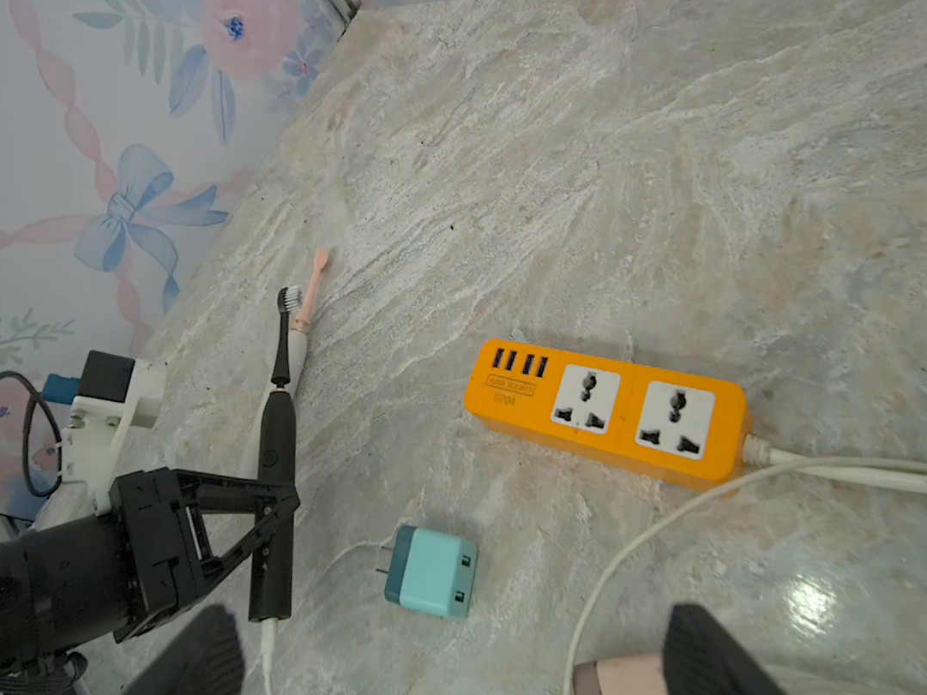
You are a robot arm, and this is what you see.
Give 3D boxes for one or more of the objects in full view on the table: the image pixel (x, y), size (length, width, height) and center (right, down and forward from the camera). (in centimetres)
- teal charger adapter: [430, 572], [4.5, 4.0, 2.8], [-1.6, 12.2, 34.9] cm

